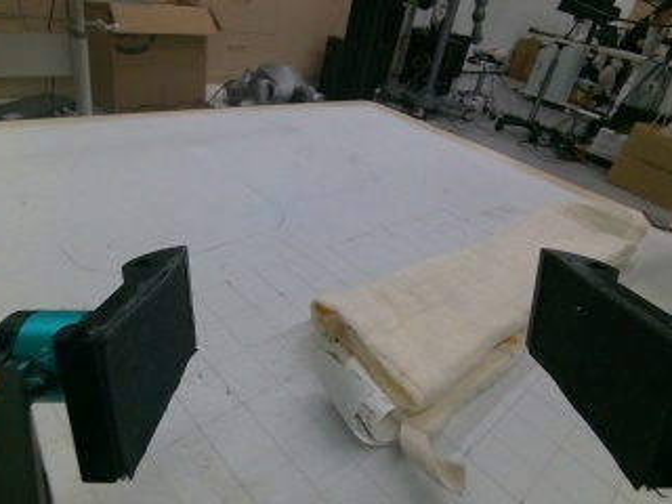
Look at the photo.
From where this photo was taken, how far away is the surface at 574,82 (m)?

3.457 meters

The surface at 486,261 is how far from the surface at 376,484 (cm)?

16.9 centimeters

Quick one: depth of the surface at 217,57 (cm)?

267.9 centimeters

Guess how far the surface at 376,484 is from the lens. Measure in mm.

167 millimeters

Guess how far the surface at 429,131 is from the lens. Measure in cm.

60.9 centimeters

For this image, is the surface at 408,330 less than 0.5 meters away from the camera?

yes

